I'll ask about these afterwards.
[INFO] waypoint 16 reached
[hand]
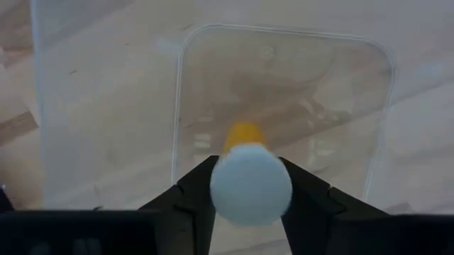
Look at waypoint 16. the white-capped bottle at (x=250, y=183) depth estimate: 2.9 in
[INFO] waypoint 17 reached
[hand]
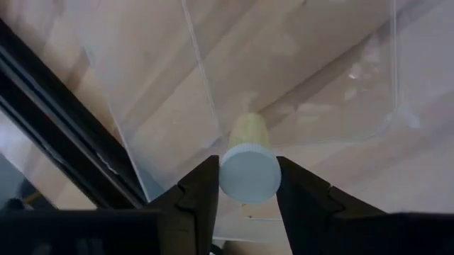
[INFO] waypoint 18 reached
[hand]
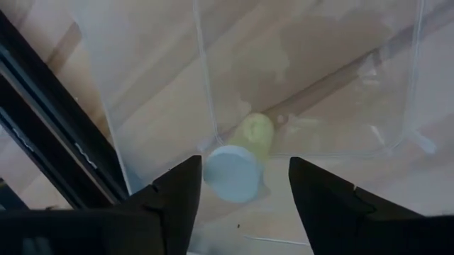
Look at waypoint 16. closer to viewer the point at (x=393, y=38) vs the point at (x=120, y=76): the point at (x=393, y=38)
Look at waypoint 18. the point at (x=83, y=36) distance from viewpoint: 7.1 in
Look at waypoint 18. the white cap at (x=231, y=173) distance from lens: 4.1 in
